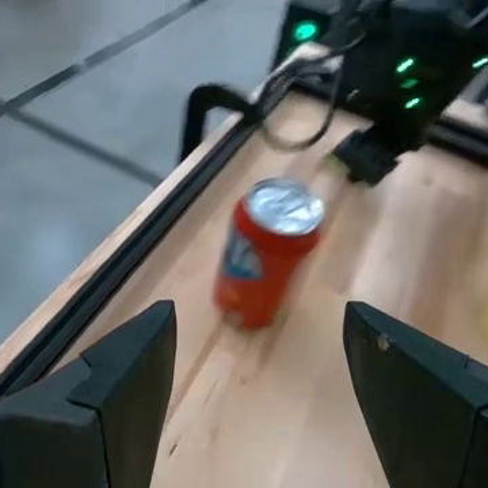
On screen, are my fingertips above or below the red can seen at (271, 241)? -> Below.
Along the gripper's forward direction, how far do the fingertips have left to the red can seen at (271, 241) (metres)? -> ~0.192m.
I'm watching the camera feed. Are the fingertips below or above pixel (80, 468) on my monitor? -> Above.
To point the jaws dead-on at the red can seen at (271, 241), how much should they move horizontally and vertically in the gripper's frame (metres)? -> Right 0.022m and down 0.045m.
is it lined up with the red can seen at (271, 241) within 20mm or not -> No.
